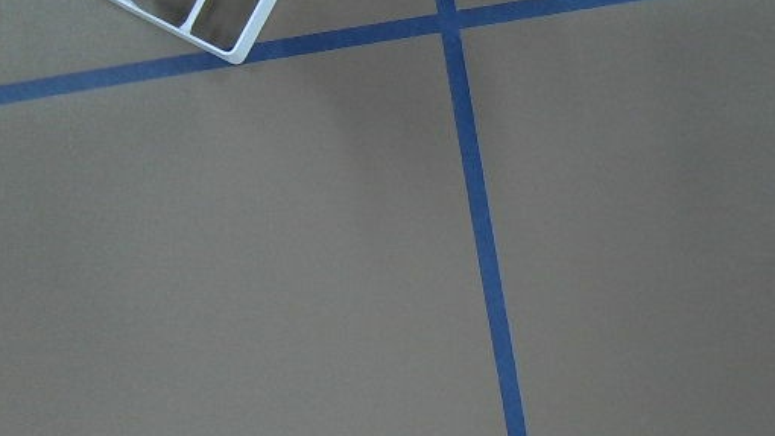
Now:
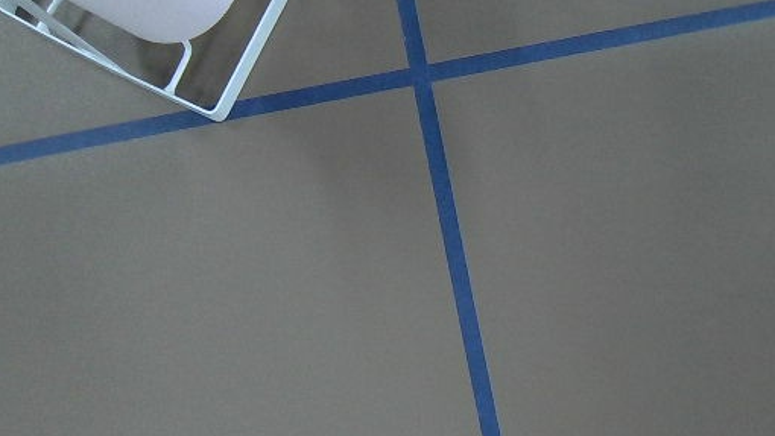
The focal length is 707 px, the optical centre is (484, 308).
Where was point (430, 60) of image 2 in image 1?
[459, 5]
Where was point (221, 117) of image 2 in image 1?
[238, 60]
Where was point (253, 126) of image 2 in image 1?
[272, 71]
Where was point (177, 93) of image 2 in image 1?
[192, 32]
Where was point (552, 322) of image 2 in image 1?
[578, 285]
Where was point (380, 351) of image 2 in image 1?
[399, 310]
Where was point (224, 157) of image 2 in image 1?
[241, 102]
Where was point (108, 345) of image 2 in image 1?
[117, 295]
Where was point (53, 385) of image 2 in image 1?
[60, 334]
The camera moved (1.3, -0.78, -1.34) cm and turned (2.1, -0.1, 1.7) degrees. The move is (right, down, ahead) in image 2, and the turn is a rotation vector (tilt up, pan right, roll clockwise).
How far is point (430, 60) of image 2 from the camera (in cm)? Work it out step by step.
Match in image 1: (459, 5)
Lens distortion: small
Corrected for the turn = (459, 5) rotated by (-2.1, 0.1, -1.7) degrees = (452, 36)
Shift in y = 36 - 60 = -24 px
Pixels from centre = 36 - 308 = -272 px
Depth = (focal length * move down - pixels from centre * move ahead) / shift = (707 * (-0.78) - (-272) * (-1.34)) / (-24) = (-551.46 - 364.48) / (-24) = -915.94 / (-24) = 38.2 cm
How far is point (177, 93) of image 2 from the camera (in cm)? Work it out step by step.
Match in image 1: (192, 32)
Lens distortion: small
Corrected for the turn = (192, 32) rotated by (-2.1, 0.1, -1.7) degrees = (190, 70)
Shift in y = 70 - 93 = -23 px
Pixels from centre = 70 - 308 = -238 px
Depth = (focal length * move down - pixels from centre * move ahead) / shift = (707 * (-0.78) - (-238) * (-1.34)) / (-23) = (-551.46 - 318.92) / (-23) = -870.38 / (-23) = 37.8 cm
